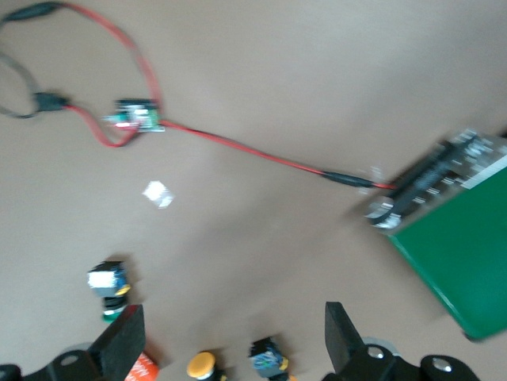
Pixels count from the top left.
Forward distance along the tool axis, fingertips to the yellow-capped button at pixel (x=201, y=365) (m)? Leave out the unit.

0.252

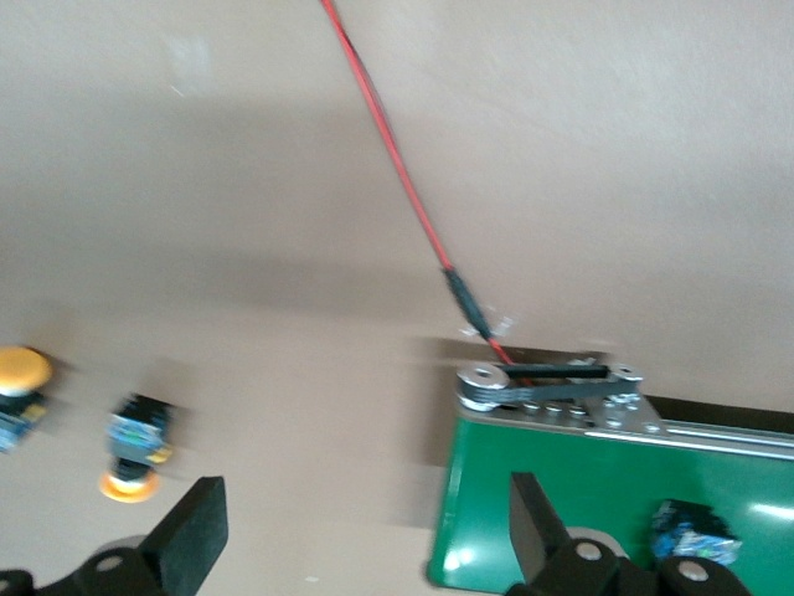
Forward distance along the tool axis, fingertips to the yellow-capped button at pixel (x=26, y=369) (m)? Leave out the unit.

0.185

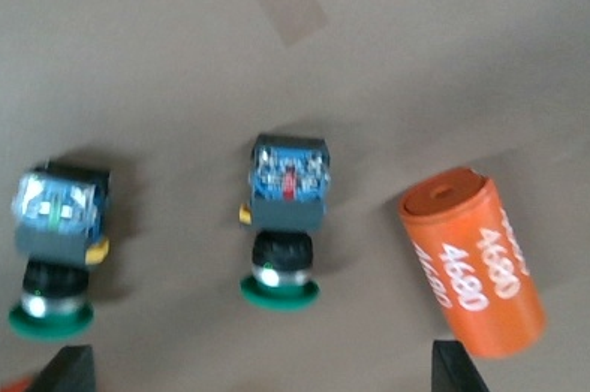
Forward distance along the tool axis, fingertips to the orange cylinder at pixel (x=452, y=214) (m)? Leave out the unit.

0.089

